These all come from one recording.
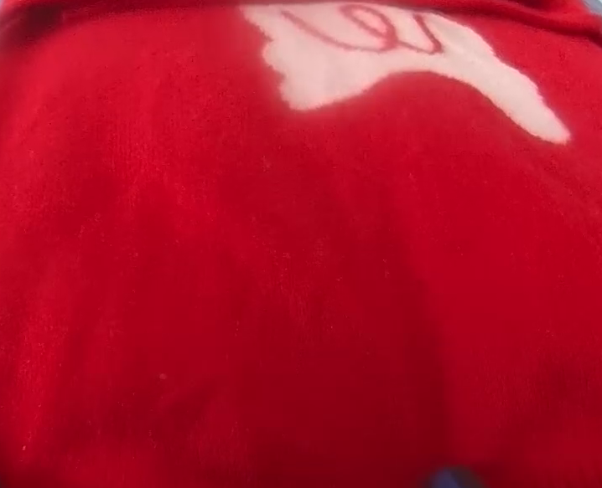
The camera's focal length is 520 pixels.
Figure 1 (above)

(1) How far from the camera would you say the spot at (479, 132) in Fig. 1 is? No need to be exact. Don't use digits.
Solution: One hundred sixty-nine millimetres.
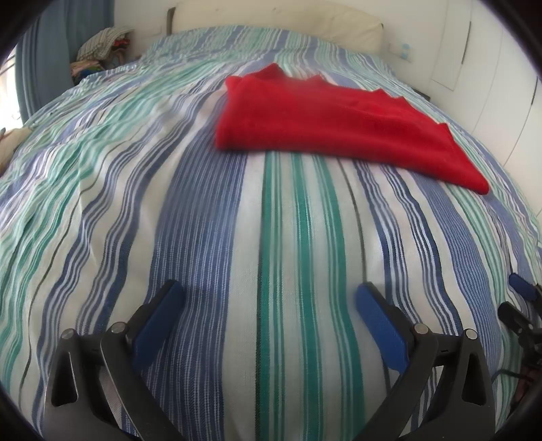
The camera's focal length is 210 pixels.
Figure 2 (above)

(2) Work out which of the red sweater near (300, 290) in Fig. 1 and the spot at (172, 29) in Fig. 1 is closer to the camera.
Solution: The red sweater near (300, 290) in Fig. 1.
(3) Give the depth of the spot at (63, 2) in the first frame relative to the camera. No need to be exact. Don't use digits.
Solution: Two hundred ten millimetres.
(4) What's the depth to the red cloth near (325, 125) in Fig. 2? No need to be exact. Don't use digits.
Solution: One hundred seventy millimetres.
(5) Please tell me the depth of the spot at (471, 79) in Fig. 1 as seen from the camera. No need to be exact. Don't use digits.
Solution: One hundred ninety-seven millimetres.
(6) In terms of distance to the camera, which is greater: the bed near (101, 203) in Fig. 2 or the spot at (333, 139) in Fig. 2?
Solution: The spot at (333, 139) in Fig. 2.
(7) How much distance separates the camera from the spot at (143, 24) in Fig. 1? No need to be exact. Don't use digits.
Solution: Two hundred three millimetres.
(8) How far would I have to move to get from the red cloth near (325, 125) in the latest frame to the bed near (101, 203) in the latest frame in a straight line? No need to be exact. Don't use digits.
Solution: One hundred ninety-two millimetres.
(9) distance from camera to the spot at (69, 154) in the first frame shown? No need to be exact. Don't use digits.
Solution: One hundred forty-one millimetres.
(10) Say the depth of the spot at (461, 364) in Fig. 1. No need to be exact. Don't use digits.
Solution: One hundred thirteen millimetres.
